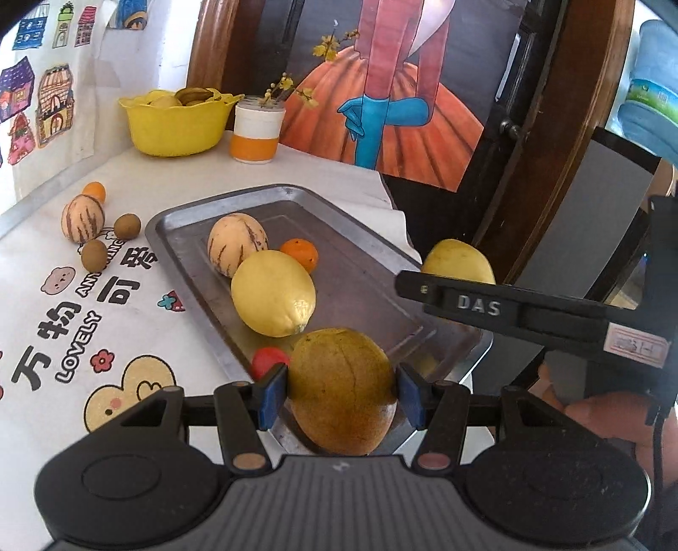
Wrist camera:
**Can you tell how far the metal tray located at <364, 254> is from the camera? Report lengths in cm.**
32.0 centimetres.

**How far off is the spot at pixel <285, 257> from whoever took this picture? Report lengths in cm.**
20.2 centimetres.

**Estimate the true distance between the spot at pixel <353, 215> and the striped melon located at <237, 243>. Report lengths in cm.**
19.4 centimetres.

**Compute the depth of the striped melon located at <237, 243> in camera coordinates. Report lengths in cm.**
22.5 centimetres.

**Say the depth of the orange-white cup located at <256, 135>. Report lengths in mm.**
437 millimetres.

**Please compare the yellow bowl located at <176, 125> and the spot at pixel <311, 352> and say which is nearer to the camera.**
The spot at pixel <311, 352>.

